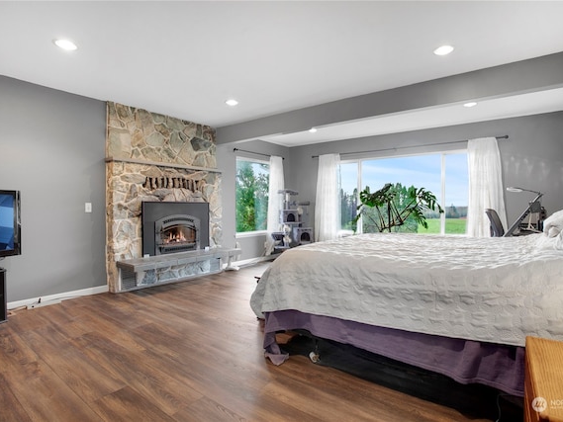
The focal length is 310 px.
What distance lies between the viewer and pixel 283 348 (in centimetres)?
246

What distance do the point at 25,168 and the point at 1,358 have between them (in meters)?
2.16

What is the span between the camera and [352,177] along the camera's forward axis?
6690 mm

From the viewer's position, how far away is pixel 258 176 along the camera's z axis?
6.63 m

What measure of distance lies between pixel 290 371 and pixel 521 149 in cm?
491

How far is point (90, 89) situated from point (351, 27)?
10.2 ft

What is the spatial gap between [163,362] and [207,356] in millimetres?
301

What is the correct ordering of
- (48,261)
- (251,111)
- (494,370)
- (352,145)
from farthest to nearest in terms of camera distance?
(352,145) > (251,111) > (48,261) > (494,370)

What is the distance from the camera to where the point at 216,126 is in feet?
18.0

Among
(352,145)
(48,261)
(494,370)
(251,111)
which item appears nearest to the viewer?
(494,370)

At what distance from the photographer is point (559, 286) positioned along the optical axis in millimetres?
1431

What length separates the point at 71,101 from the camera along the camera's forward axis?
3.90 m

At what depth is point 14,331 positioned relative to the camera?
2.83 meters

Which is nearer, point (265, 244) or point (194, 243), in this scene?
point (194, 243)

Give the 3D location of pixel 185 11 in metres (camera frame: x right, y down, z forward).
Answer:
(-0.68, -1.42, 2.21)

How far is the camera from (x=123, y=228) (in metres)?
4.26

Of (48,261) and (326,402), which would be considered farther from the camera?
(48,261)

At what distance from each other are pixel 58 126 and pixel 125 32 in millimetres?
2025

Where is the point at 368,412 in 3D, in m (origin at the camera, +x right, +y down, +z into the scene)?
(0.47, 1.09, 1.66)

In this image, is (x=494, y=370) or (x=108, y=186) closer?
(x=494, y=370)

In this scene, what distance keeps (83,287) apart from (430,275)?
4117 millimetres

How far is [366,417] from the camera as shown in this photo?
162 centimetres

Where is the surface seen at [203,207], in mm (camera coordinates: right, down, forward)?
(-1308, -67, 5241)
